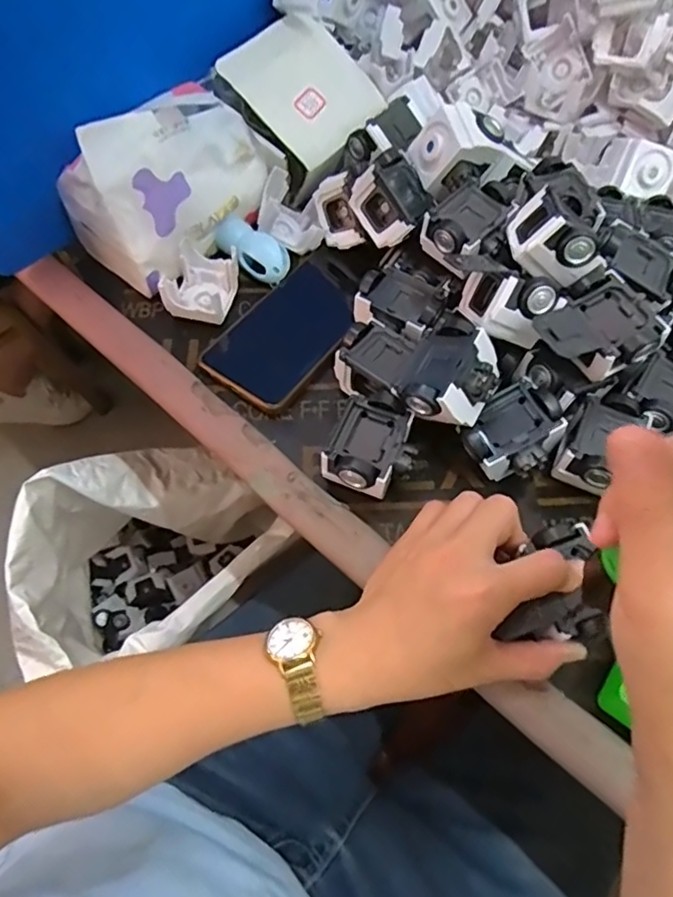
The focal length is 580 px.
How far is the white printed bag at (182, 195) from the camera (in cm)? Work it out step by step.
Edge pixels: (78, 240), (240, 115)
Actual size ≈ 15.7 cm
Apparent size = √((240 - 78)² + (240 - 115)²) = 205 px
Distance from the camera = focal length × actual size / apparent size = 580 × 15.7 / 205 = 44.4 cm
